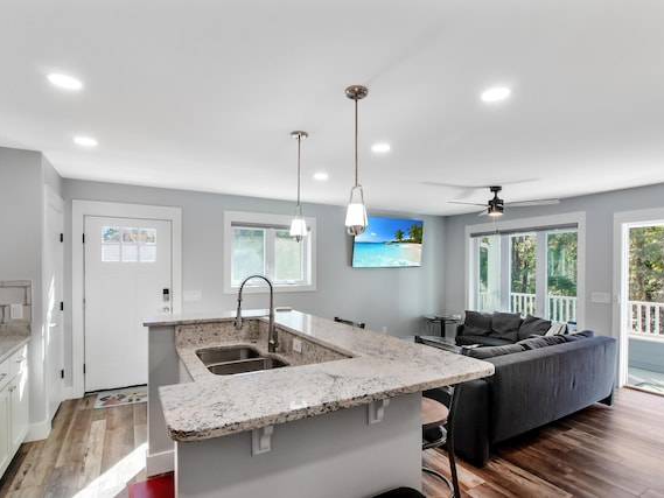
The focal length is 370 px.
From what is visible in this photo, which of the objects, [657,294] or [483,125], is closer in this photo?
[483,125]

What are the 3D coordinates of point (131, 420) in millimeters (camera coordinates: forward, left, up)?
(3521, 1880, -1607)

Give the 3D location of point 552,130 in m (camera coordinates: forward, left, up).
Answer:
(2.57, -1.52, 0.82)

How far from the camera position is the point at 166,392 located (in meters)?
1.26

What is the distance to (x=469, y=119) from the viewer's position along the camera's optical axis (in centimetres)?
241

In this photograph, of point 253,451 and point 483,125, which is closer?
point 253,451

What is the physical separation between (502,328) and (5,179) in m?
5.89

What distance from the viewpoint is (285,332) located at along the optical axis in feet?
8.33

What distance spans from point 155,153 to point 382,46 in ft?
7.59

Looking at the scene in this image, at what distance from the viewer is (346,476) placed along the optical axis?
54.2 inches

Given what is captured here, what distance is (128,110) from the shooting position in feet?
7.46

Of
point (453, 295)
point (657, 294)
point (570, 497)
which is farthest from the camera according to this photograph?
point (453, 295)

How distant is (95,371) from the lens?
421cm

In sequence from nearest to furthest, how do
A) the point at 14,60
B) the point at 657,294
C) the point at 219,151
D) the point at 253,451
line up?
the point at 253,451 < the point at 14,60 < the point at 219,151 < the point at 657,294

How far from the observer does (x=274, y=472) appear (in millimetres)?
1234

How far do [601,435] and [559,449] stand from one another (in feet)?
1.91

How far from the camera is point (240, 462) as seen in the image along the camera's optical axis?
1177mm

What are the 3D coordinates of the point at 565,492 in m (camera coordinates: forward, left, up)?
(2.49, -1.55, -1.62)

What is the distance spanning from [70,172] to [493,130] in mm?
3990

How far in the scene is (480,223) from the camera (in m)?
6.43

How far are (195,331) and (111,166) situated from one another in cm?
195

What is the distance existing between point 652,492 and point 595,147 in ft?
8.12

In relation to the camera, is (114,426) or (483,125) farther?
(114,426)
